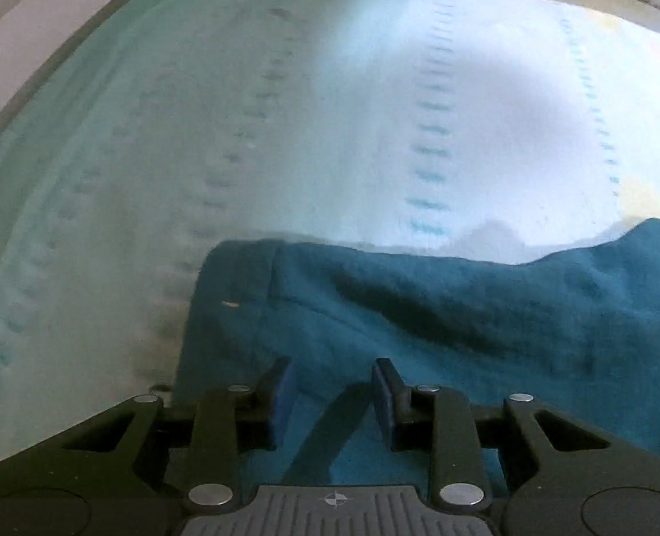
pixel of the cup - Not in frame
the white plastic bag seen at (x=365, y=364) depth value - No white plastic bag in view
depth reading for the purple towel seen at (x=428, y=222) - No purple towel in this image
